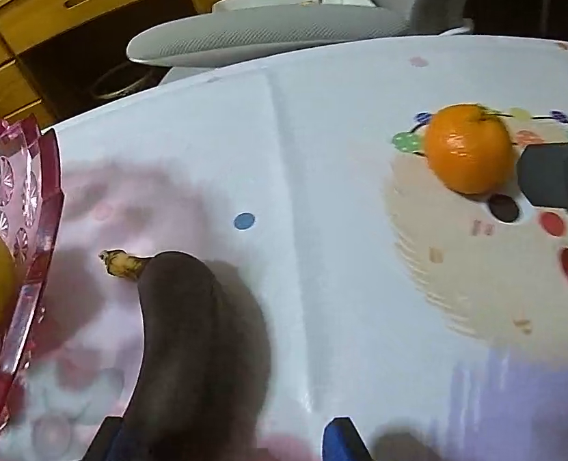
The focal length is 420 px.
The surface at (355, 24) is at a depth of 31.5 cm.
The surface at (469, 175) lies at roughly 17.8 cm from the camera.
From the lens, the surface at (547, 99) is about 23.7 cm away.
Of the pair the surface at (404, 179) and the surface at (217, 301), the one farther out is the surface at (404, 179).
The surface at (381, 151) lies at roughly 22.2 cm from the camera.
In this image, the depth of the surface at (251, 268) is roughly 18.9 cm.
